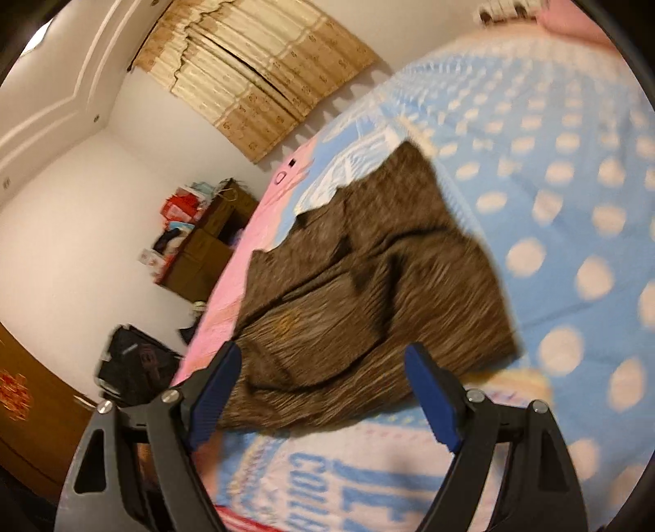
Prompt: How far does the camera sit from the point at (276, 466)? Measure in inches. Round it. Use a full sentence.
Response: Relative to the camera, the point at (276, 466) sits at a depth of 8 inches.

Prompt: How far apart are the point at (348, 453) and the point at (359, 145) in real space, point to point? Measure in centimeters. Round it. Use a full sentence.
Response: A straight line from the point at (348, 453) to the point at (359, 145) would be 62 centimeters long.

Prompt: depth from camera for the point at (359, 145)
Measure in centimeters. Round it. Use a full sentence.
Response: Looking through the camera, the point at (359, 145) is about 56 centimeters away.

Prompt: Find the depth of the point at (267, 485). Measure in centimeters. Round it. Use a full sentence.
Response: The depth of the point at (267, 485) is 19 centimeters.

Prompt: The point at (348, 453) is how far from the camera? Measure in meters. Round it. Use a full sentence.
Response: The point at (348, 453) lies at roughly 0.17 meters from the camera.

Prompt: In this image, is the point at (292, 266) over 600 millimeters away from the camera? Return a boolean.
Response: false

